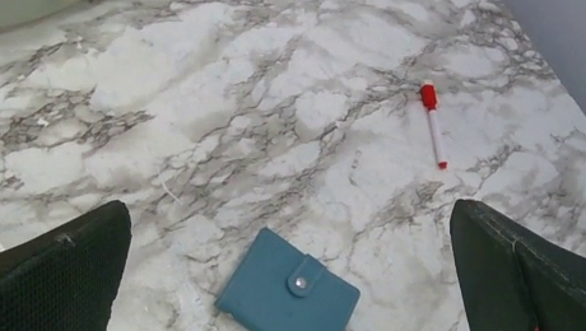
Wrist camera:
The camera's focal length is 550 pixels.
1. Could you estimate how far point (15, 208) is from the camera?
43.2 centimeters.
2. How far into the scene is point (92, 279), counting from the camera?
12.6 centimeters.
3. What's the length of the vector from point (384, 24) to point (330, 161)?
22.0 centimeters.
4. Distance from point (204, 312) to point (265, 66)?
26.0 centimeters.
